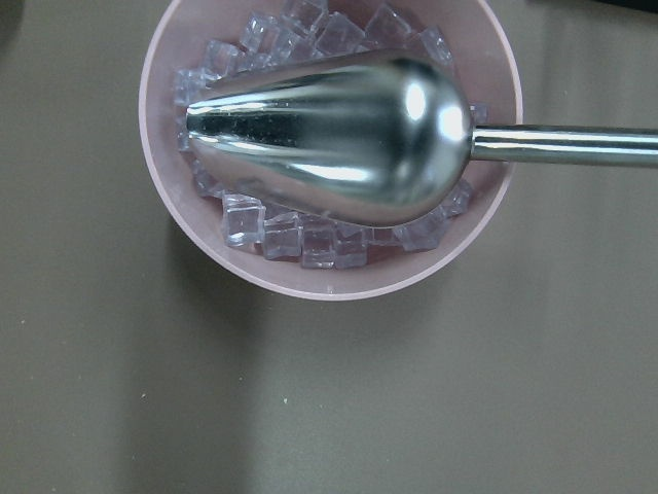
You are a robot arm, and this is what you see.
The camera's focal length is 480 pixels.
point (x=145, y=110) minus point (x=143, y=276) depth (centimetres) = -9.2
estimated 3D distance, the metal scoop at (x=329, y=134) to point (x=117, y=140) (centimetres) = 18.3
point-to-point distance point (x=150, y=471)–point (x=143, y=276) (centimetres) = 13.7
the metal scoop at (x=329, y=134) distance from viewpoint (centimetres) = 23.5
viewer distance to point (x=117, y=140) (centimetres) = 33.8
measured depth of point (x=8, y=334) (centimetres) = 33.0
